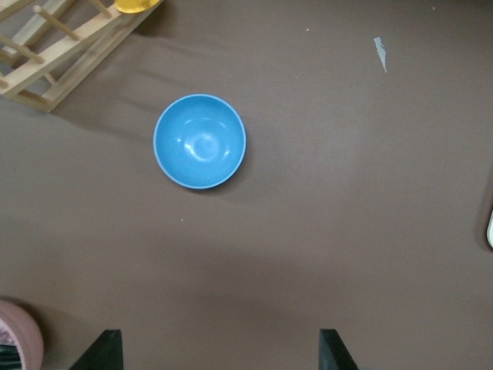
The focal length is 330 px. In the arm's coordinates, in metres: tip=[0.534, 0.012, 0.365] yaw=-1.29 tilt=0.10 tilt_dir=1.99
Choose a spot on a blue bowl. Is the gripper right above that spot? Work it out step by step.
Blue bowl: at (200, 132)
Where the gripper would land: (260, 225)
Offset right in the image ≈ -0.089 m
Offset up in the image ≈ 0.146 m
Image right, in the arm's axes = (cos(yaw), sin(yaw)) = (cos(-1.29), sin(-1.29)) = (0.277, -0.961)
Image up, in the arm's axes = (-sin(yaw), cos(yaw)) = (0.961, 0.277)
Move = offset right × image right + offset up × image up = -0.089 × (0.277, -0.961) + 0.146 × (0.961, 0.277) = (0.116, 0.126) m
Goal = tip + move = (0.534, 0.012) + (0.116, 0.126) = (0.650, 0.138) m
Length of the move = √(0.116² + 0.126²) = 0.171 m
Lined up (within 0.02 m)? 0.171 ≥ 0.02, so no
